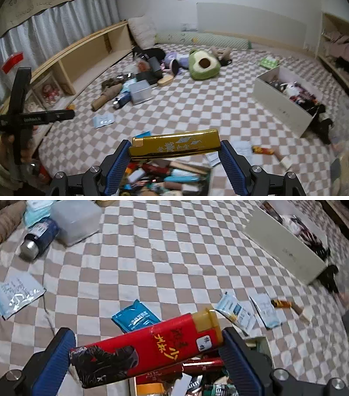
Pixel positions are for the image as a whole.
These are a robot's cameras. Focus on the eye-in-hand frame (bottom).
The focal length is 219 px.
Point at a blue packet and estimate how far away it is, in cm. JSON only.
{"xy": [135, 319], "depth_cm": 38.1}
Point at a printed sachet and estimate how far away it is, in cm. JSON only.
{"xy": [14, 294], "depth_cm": 33.8}
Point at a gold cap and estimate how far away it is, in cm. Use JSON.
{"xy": [204, 321], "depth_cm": 9.7}
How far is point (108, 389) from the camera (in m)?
0.30
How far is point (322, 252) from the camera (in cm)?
57.3
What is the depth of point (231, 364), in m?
0.09
